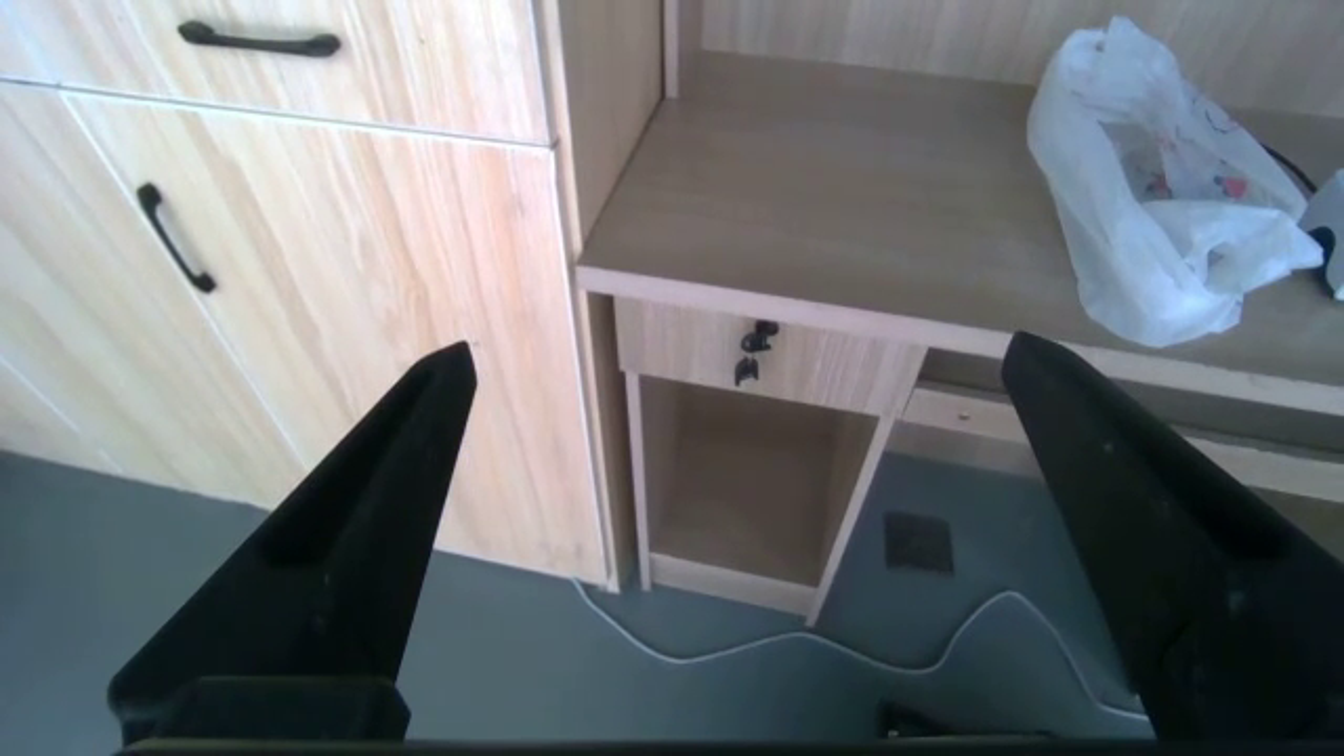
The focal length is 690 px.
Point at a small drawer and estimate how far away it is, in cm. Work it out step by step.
Pixel: (824, 368)
Opposite edges: (617, 333), (909, 383)
Size in the image = sqrt((909 - 617)^2 + (383 - 333)^2) = 296 px
True size ≈ 28.6 cm
Distance = focal length * true size / size in the image = 690 * 28.6 / 296 = 66.7 cm
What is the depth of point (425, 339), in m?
0.72
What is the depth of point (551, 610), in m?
1.13
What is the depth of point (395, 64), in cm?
50.4
